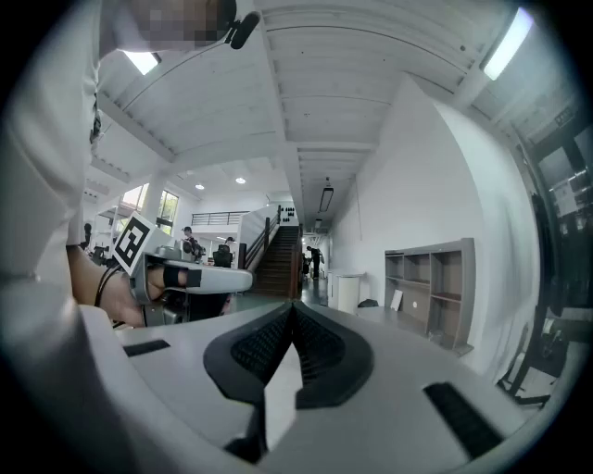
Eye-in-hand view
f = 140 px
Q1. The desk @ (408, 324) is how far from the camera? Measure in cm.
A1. 80.7 cm

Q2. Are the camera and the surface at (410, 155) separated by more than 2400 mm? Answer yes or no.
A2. No

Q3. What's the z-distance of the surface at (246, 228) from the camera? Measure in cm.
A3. 387.6 cm

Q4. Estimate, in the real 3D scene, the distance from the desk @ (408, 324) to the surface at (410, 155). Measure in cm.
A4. 147.8 cm

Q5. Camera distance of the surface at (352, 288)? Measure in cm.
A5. 179.1 cm

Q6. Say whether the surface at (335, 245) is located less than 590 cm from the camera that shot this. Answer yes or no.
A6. Yes

